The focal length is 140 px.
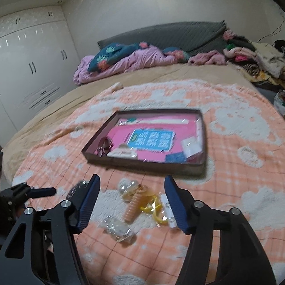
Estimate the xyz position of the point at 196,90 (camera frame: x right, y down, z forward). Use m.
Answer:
(0.274, -0.259, 0.607)

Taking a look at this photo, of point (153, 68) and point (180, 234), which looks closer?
point (180, 234)

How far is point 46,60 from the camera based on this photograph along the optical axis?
1.68 meters

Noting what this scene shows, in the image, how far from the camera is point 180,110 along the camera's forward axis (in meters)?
0.42

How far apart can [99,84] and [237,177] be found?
1337 mm

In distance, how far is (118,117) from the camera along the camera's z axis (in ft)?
1.65

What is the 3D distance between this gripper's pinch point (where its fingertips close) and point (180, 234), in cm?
14.4

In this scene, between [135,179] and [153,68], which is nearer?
[135,179]

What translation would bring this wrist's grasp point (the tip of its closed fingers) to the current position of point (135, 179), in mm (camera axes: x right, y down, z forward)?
(-5, 37, 132)

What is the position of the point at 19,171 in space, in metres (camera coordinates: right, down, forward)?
(-0.528, 0.126, 0.389)

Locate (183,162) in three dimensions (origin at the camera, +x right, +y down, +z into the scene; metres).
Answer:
(0.084, 0.040, 0.262)

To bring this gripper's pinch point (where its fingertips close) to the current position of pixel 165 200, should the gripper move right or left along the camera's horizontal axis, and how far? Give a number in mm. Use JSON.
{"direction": "right", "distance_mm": 48}

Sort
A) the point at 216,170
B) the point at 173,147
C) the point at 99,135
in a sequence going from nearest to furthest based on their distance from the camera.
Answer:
1. the point at 216,170
2. the point at 173,147
3. the point at 99,135

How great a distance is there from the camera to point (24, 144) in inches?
23.25

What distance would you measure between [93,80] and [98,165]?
1521 mm

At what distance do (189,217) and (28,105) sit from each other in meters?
2.54

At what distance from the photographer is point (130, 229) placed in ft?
0.64

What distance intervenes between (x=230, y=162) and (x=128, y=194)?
23.3cm

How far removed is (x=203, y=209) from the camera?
2.82 inches

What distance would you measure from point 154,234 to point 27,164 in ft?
1.82

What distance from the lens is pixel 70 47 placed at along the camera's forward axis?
6.784ft

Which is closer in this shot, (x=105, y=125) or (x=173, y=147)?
(x=173, y=147)

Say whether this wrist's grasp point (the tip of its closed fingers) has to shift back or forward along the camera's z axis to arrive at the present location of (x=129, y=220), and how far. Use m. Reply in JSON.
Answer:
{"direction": "forward", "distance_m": 0.088}

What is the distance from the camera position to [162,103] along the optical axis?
21.50 inches

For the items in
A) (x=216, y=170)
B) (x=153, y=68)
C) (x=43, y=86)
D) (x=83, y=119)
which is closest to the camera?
(x=216, y=170)

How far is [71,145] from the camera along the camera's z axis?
445mm

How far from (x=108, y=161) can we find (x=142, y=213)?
0.494 ft
